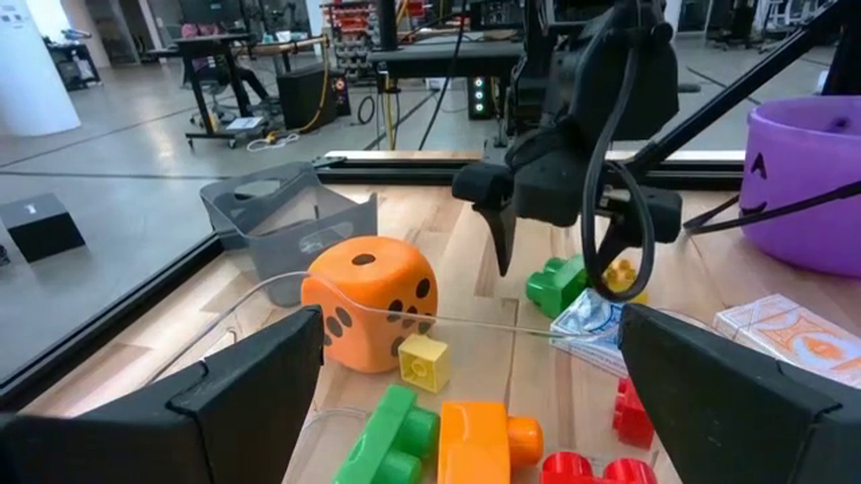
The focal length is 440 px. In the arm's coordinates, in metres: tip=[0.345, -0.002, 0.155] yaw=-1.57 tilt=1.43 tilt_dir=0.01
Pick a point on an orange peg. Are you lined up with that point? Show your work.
Orange peg: pixel (474, 437)
Where the gripper would land if lowered vertically: below the image
Error right in the image: about 0.002 m
Error up in the image: about 0.073 m
Image right, in the arm's axes = (cos(yaw), sin(yaw)) = (cos(-1.57), sin(-1.57)) = (0.001, -1.000)
Image up, in the arm's axes = (-sin(yaw), cos(yaw)) = (1.000, 0.001)
Move = error right * image right + error up * image up = 0.002 * (0.001, -1.000) + 0.073 * (1.000, 0.001) = (0.073, -0.002) m
New position = tip + move = (0.345, -0.002) + (0.073, -0.002) = (0.418, -0.004) m
Distance to move = sqrt(0.073^2 + (-0.002)^2) = 0.073 m
Lined up (within 0.02 m)? 0.073 >= 0.02, so no
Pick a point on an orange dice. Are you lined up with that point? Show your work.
Orange dice: pixel (366, 299)
Where the gripper would land if lowered vertically: below the image
Error right in the image: about -0.066 m
Error up in the image: about 0.163 m
Image right, in the arm's axes = (cos(yaw), sin(yaw)) = (cos(-1.57), sin(-1.57)) = (0.001, -1.000)
Image up, in the arm's axes = (-sin(yaw), cos(yaw)) = (1.000, 0.001)
Move = error right * image right + error up * image up = -0.066 * (0.001, -1.000) + 0.163 * (1.000, 0.001) = (0.163, 0.066) m
New position = tip + move = (0.345, -0.002) + (0.163, 0.066) = (0.508, 0.064) m
Distance to move = sqrt(0.163^2 + 0.066^2) = 0.176 m
Lined up (within 0.02 m)? 0.176 >= 0.02, so no
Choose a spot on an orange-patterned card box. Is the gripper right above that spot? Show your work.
Orange-patterned card box: pixel (794, 330)
Where the gripper would land if lowered vertically: below the image
Error right in the image: about 0.248 m
Error up in the image: about 0.171 m
Image right, in the arm's axes = (cos(yaw), sin(yaw)) = (cos(-1.57), sin(-1.57)) = (0.001, -1.000)
Image up, in the arm's axes = (-sin(yaw), cos(yaw)) = (1.000, 0.001)
Move = error right * image right + error up * image up = 0.248 * (0.001, -1.000) + 0.171 * (1.000, 0.001) = (0.171, -0.248) m
New position = tip + move = (0.345, -0.002) + (0.171, -0.248) = (0.516, -0.250) m
Distance to move = sqrt(0.171^2 + (-0.248)^2) = 0.301 m
Lined up (within 0.02 m)? 0.301 >= 0.02, so no
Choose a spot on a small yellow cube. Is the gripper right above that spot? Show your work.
Small yellow cube: pixel (420, 362)
Where the gripper would land if lowered vertically: below the image
Error right in the image: about -0.031 m
Error up in the image: about 0.146 m
Image right, in the arm's axes = (cos(yaw), sin(yaw)) = (cos(-1.57), sin(-1.57)) = (0.001, -1.000)
Image up, in the arm's axes = (-sin(yaw), cos(yaw)) = (1.000, 0.001)
Move = error right * image right + error up * image up = -0.031 * (0.001, -1.000) + 0.146 * (1.000, 0.001) = (0.146, 0.031) m
New position = tip + move = (0.345, -0.002) + (0.146, 0.031) = (0.491, 0.029) m
Distance to move = sqrt(0.146^2 + 0.031^2) = 0.149 m
Lined up (within 0.02 m)? 0.149 >= 0.02, so no
